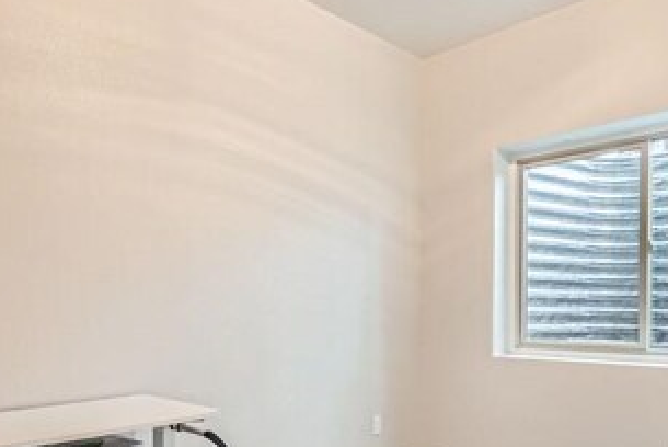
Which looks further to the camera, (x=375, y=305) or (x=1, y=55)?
(x=375, y=305)

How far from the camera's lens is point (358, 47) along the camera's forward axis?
3.74m

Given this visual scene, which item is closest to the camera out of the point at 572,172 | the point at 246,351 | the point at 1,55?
the point at 1,55

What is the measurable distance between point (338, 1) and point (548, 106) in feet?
4.08

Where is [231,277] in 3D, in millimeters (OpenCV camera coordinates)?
(-479, 268, 2963)

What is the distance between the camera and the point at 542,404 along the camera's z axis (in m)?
3.25

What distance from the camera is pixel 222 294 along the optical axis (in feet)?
9.58

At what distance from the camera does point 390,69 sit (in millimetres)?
3933

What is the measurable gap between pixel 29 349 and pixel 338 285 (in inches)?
63.6

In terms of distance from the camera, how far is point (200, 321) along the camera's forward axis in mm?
2826

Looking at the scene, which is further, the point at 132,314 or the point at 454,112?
the point at 454,112

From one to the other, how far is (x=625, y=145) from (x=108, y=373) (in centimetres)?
279

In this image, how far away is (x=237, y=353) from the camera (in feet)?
9.64

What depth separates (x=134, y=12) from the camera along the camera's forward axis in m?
2.78

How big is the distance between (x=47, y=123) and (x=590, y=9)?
8.60ft

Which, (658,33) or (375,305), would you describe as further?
(375,305)

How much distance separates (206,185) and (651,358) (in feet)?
7.69

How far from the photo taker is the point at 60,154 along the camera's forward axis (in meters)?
2.49

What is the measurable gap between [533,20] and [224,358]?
244 centimetres

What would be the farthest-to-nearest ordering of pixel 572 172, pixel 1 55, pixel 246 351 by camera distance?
pixel 572 172
pixel 246 351
pixel 1 55

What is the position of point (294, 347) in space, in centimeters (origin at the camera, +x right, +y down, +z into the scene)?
(-20, 65, 319)

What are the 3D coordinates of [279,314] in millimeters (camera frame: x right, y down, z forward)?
(-272, 473, 3142)

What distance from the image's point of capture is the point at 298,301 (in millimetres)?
3243
